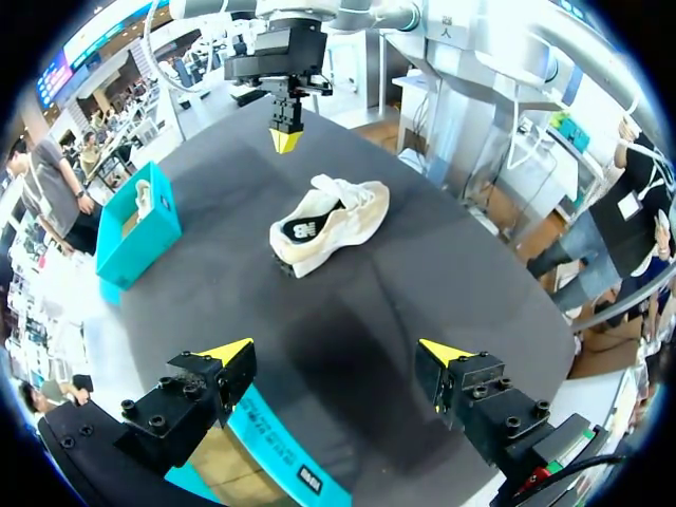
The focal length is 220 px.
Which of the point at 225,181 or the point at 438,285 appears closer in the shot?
the point at 438,285

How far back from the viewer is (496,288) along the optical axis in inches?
16.05

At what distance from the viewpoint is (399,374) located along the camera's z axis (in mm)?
358

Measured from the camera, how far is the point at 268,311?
0.431 metres

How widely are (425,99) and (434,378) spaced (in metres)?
1.330

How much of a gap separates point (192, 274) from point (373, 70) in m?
2.274

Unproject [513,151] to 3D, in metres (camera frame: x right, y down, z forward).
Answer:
(0.866, -0.521, 0.735)

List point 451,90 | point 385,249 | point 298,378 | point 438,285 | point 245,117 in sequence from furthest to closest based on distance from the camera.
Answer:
point 245,117 → point 451,90 → point 385,249 → point 438,285 → point 298,378

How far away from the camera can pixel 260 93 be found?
2506 millimetres

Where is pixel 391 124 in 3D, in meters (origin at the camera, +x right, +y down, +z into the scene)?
(0.551, -1.338, 1.890)

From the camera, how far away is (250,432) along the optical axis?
232mm

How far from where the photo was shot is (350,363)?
0.375 metres

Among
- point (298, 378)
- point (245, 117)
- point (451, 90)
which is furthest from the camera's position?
point (245, 117)

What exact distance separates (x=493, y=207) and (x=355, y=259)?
1613 mm

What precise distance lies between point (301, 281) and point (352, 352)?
175 mm

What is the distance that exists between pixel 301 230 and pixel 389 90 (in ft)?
7.375

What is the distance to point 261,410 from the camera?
0.312m

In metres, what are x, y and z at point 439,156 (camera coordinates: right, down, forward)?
(0.414, -0.405, 0.756)

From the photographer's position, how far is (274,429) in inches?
11.42

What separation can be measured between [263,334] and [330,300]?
150mm

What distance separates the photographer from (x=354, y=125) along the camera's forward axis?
5.924ft

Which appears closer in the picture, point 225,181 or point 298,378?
point 298,378

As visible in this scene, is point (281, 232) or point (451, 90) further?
point (451, 90)
